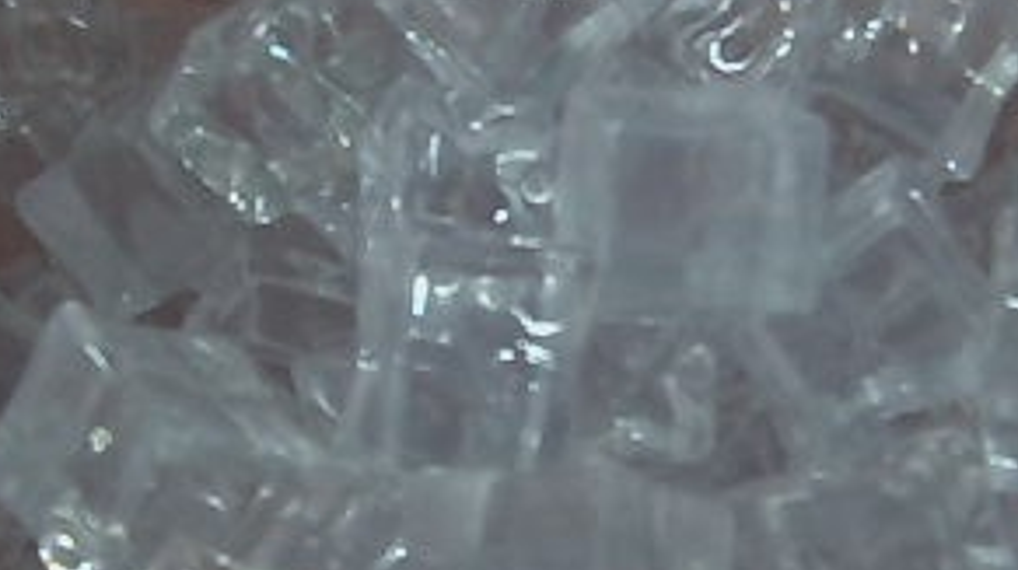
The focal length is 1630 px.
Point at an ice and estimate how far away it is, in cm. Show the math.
Location: (690, 194)
Edge pixels: (557, 201), (823, 201)
Apparent size = 823 - 557 = 266 px
True size ≈ 2.8 cm
Depth = focal length · true size / apparent size = 1630 · 2.8 / 266 = 17.2 cm
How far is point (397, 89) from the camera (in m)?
0.19
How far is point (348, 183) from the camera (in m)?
0.19
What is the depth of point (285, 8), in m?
0.19
